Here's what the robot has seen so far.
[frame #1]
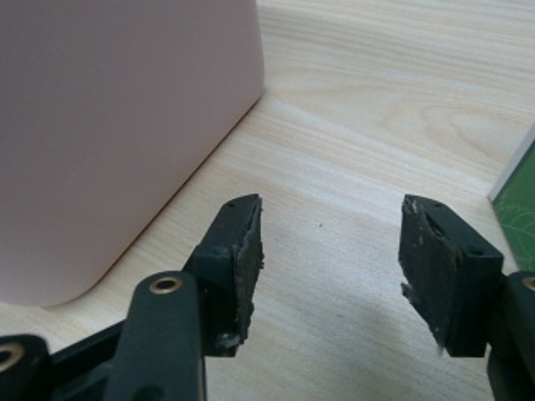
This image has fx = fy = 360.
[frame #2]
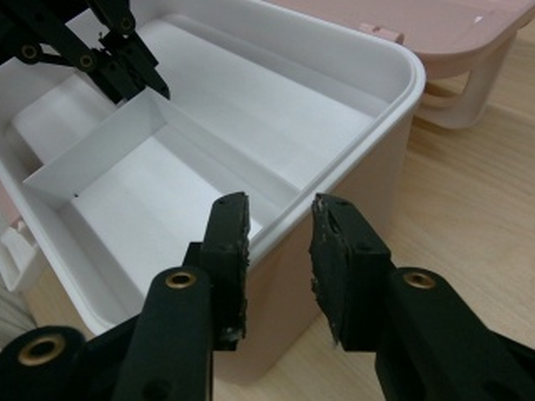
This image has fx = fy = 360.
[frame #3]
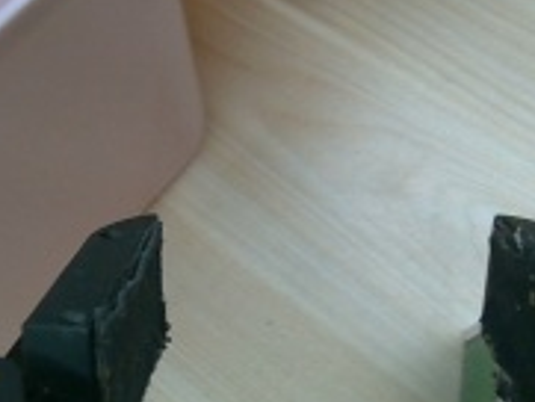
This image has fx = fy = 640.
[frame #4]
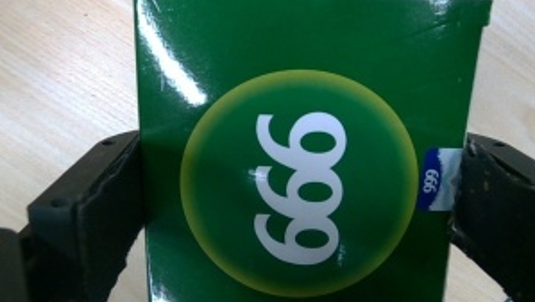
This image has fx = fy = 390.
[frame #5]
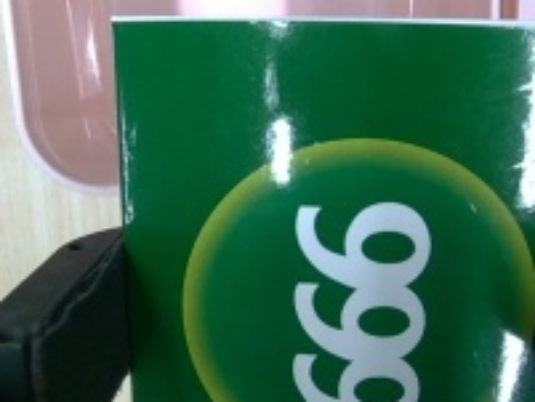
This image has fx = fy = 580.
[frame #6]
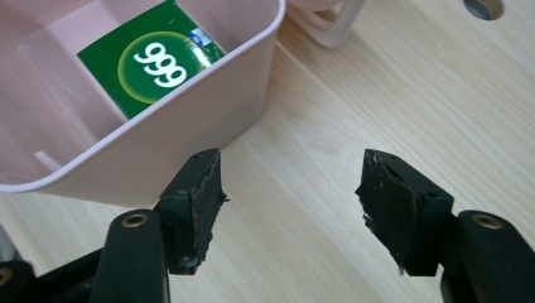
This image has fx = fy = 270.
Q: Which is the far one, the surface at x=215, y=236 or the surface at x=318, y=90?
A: surface at x=318, y=90
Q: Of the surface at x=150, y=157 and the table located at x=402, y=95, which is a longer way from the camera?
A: table located at x=402, y=95
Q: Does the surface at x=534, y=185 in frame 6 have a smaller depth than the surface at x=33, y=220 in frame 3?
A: No.
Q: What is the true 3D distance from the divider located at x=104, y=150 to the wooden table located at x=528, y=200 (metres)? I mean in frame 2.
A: 0.261
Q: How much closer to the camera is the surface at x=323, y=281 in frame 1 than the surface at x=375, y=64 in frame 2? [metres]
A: 0.038
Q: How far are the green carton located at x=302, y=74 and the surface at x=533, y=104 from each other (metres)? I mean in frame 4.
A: 0.148
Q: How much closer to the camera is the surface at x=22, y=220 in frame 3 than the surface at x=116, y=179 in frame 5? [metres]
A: 0.037
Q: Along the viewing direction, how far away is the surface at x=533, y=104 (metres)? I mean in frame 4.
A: 0.176
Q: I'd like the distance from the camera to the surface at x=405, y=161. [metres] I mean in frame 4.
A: 0.085
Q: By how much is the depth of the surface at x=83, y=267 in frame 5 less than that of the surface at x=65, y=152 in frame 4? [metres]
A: 0.097
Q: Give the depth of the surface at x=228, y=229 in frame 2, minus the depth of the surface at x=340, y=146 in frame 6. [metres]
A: -0.169
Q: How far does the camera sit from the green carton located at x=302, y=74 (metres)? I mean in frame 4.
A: 0.081
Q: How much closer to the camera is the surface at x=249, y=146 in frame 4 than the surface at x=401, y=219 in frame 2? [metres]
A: 0.165
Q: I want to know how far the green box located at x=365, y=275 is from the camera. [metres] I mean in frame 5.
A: 0.085
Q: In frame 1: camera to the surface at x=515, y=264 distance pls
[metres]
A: 0.120
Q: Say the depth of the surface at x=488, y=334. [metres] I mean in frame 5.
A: 0.085
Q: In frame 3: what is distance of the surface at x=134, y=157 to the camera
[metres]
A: 0.204
